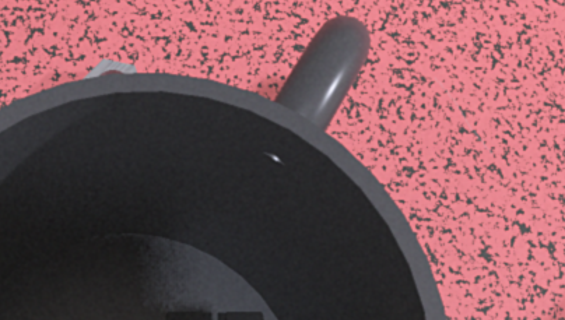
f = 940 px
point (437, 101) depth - 238 mm.
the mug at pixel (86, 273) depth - 200 mm.
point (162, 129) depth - 149 mm.
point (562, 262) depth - 229 mm.
